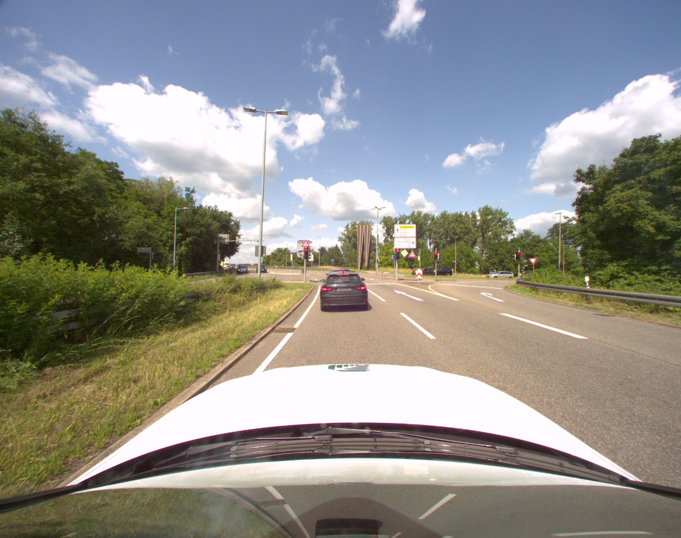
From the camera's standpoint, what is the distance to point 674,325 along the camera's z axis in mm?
7062

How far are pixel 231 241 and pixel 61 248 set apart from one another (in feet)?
81.0

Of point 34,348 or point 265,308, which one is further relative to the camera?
point 265,308

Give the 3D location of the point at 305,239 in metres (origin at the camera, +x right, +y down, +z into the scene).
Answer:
(-3.87, -2.71, 24.99)

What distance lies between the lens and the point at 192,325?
5.65m

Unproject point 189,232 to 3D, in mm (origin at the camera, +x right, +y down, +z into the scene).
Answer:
(-20621, -4530, 33704)

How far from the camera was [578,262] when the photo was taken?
2695 inches

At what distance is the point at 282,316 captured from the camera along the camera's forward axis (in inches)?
305

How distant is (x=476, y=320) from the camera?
725cm

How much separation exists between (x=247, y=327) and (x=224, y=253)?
203 feet

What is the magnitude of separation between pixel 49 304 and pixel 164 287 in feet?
5.90

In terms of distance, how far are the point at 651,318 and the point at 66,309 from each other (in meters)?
14.1

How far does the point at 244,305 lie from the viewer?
8419 mm

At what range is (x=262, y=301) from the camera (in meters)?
10.1

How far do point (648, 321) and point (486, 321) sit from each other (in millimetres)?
5234

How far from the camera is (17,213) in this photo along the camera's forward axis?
14464mm

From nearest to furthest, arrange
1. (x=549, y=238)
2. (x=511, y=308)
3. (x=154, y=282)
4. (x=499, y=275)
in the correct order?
(x=154, y=282) < (x=511, y=308) < (x=499, y=275) < (x=549, y=238)

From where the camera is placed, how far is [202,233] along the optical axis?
113ft

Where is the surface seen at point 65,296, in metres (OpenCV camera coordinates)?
(-3.94, 0.40, 3.58)

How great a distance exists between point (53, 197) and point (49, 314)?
64.8 feet

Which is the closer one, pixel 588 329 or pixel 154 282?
pixel 154 282

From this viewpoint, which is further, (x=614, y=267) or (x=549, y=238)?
(x=549, y=238)

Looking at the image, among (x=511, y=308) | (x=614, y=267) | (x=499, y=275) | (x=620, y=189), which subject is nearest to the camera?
(x=511, y=308)
